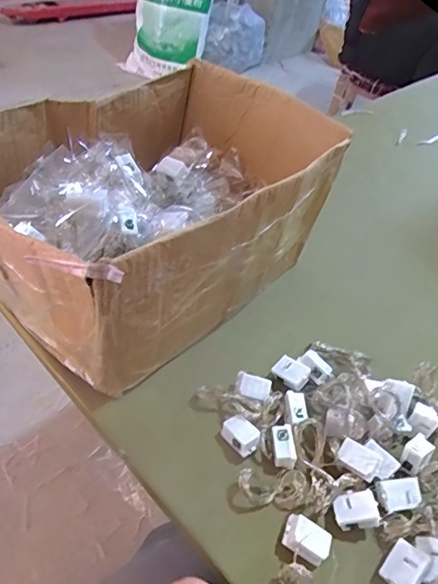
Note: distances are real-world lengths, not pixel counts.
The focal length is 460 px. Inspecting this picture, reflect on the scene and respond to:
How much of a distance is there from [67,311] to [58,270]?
4.5cm

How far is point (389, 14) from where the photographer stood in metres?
1.24

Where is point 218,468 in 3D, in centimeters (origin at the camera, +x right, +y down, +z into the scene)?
(-0.2, 12.2, 31.8)

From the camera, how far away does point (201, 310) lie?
0.35m

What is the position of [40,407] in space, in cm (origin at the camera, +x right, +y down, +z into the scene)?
(-34.9, 22.6, 87.1)

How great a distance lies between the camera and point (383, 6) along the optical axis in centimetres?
123.8

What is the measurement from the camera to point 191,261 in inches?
11.43

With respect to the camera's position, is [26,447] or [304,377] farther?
[26,447]

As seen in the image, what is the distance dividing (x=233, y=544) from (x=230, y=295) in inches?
6.91

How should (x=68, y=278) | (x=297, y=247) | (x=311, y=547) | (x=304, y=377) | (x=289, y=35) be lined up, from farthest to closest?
(x=289, y=35)
(x=297, y=247)
(x=304, y=377)
(x=311, y=547)
(x=68, y=278)

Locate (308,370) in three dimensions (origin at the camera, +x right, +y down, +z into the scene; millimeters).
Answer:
(67, 61, 363)

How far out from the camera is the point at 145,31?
152.4cm

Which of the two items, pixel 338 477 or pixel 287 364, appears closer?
pixel 338 477

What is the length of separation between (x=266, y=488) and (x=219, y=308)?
0.448 ft

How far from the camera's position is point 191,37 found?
1537mm

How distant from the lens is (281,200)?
0.33 metres

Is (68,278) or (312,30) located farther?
(312,30)

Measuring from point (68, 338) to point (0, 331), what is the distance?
750 mm

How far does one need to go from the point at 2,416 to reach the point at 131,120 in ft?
2.28

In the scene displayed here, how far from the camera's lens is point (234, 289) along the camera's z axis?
1.214ft

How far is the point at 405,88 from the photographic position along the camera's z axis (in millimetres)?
822

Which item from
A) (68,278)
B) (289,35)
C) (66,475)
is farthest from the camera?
(289,35)

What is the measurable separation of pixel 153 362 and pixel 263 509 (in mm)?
125
